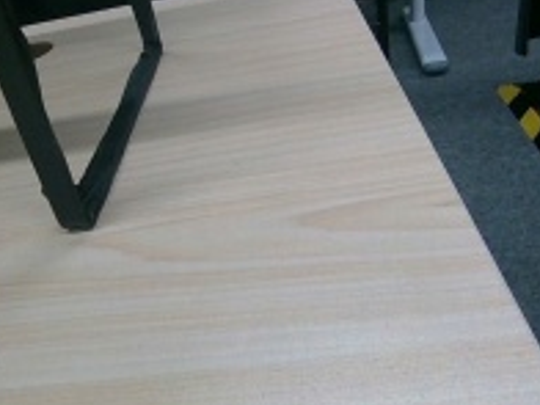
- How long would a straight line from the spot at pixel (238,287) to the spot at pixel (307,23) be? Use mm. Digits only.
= 249
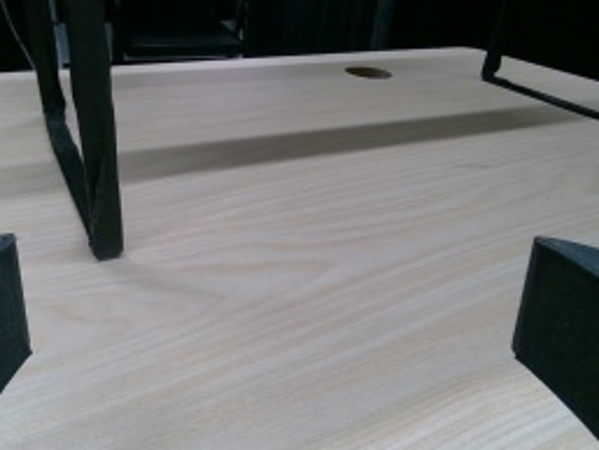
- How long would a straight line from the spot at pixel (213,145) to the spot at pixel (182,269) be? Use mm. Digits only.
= 142
